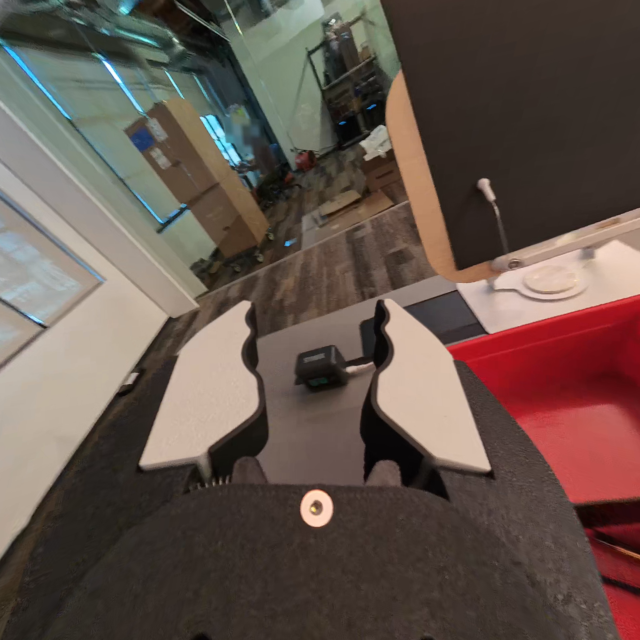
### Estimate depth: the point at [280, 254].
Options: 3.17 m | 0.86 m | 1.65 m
3.17 m

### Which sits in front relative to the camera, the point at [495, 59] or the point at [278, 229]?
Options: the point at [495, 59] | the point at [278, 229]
the point at [495, 59]

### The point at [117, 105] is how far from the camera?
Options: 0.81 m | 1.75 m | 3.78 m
3.78 m

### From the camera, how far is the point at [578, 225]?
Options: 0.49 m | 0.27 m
0.27 m

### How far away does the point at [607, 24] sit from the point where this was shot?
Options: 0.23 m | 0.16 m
0.23 m

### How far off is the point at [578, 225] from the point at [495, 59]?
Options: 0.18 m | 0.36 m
0.18 m

